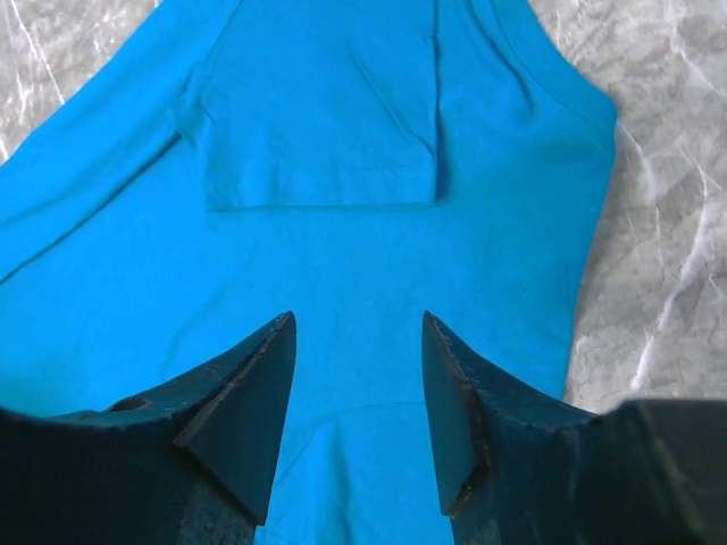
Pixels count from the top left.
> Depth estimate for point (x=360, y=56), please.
241 millimeters
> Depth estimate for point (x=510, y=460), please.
49 millimeters
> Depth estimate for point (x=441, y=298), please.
233 millimeters
